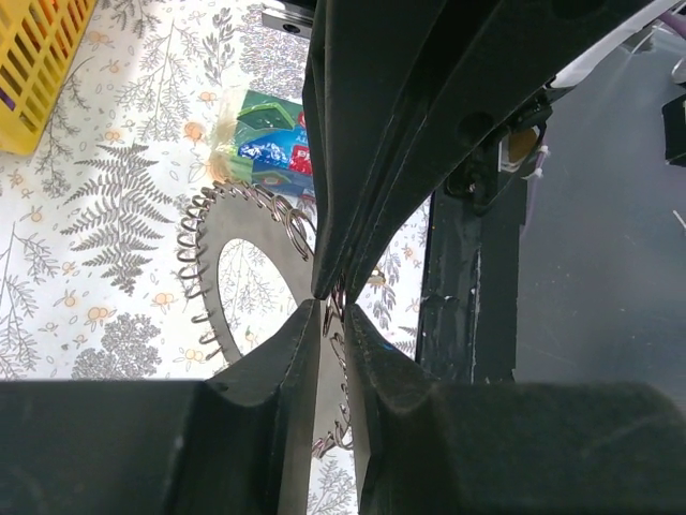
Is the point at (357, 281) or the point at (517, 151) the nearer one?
point at (357, 281)
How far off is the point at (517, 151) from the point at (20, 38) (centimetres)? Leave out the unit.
52.7
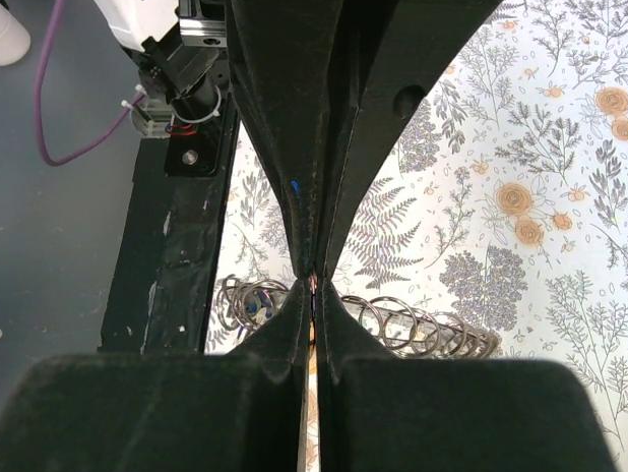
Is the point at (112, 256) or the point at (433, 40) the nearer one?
point at (433, 40)
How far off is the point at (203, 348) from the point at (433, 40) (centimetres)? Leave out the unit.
41.5
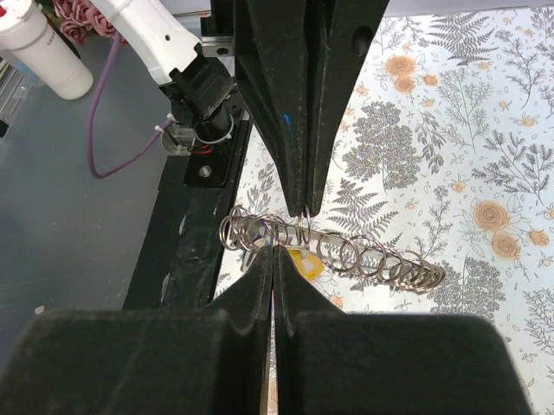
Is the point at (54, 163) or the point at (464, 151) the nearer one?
point at (464, 151)
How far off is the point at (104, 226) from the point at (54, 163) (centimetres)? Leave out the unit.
18.7
